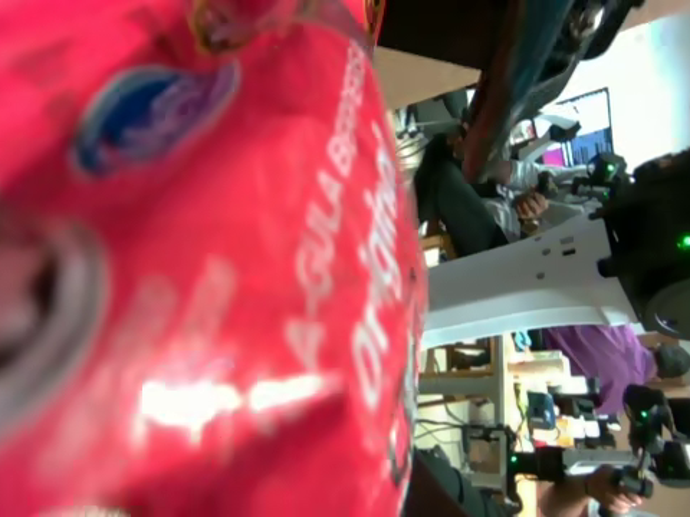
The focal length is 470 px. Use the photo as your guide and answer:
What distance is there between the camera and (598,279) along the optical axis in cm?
30.3

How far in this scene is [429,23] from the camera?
13.7 centimetres

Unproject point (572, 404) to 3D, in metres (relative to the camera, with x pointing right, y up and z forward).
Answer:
(0.934, -0.602, 1.996)

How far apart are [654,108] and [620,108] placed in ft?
0.465

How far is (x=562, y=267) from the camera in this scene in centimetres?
31.9

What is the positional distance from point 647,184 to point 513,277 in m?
0.100

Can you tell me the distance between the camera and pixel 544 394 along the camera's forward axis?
178.3 cm

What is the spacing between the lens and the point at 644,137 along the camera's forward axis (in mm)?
2407

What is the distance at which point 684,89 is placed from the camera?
2.320 metres

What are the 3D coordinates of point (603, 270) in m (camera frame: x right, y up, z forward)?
(0.161, -0.008, 0.306)

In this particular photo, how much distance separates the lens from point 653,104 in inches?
93.49

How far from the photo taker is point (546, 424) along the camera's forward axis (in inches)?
67.11

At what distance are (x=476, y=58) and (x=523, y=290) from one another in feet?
0.723

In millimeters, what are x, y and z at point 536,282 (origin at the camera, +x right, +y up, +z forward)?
(128, -16, 325)

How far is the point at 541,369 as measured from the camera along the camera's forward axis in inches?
71.45

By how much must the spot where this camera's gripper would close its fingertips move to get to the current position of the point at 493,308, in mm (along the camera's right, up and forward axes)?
(114, -2, 247)

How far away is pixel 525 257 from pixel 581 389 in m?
1.968

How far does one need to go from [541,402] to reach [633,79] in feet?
5.561

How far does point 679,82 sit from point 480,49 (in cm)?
278.1
